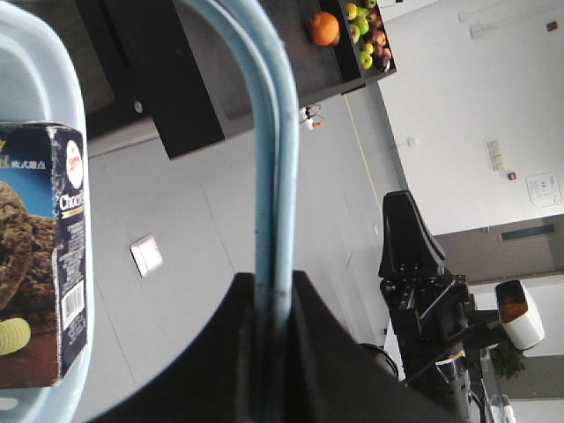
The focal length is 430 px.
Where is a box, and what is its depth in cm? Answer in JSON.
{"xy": [41, 159], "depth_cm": 19.6}
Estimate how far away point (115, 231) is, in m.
1.415
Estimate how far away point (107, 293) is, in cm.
132.3
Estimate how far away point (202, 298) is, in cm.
173.3
